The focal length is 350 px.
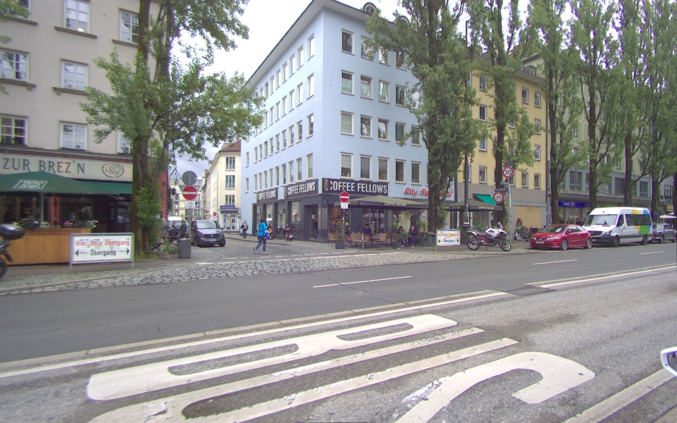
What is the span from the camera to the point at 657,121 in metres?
33.8

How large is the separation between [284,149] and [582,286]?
26.2 meters

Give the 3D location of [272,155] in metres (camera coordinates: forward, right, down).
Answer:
(32.91, -6.47, -5.29)

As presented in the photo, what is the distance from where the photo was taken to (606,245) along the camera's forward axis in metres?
20.7

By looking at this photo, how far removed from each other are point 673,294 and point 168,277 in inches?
441

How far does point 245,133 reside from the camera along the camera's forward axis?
13744 mm

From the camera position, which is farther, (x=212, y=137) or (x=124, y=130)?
(x=212, y=137)

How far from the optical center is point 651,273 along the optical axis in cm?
873

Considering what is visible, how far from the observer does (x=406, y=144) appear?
2847cm

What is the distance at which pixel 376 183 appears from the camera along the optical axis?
26.8 metres

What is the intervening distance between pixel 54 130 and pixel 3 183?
728cm

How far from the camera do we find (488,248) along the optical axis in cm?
1707

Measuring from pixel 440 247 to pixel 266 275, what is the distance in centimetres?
1017

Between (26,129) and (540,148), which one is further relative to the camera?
(540,148)

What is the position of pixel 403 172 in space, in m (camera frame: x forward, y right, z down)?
(28.43, 5.10, -3.28)

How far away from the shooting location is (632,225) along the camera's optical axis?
23.7 metres

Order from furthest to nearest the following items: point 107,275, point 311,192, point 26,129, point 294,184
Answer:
point 294,184 > point 311,192 > point 26,129 > point 107,275

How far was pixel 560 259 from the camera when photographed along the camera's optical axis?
13112 mm

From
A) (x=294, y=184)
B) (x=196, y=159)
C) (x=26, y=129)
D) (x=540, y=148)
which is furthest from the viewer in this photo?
(x=540, y=148)

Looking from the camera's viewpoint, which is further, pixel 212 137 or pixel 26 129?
pixel 26 129

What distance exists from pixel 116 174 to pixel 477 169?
29042mm

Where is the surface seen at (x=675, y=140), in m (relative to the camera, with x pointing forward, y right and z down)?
(37.90, 36.50, -7.75)

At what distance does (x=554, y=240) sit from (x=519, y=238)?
6604mm
